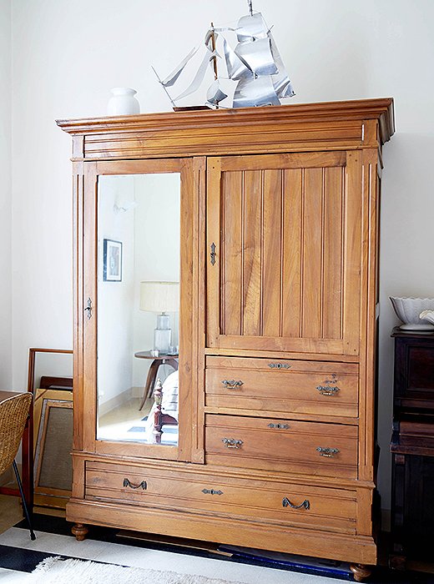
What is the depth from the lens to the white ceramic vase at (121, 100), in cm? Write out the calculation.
Edge pixels: (107, 105), (139, 105)
Actual size parallel to the image plane ≈ 15.9 cm
Apparent size = 139 − 107 = 32 px
Focal length ≈ 600 px
Depth = focal length × actual size / apparent size = 600 × 15.9 / 32 = 298.1 cm
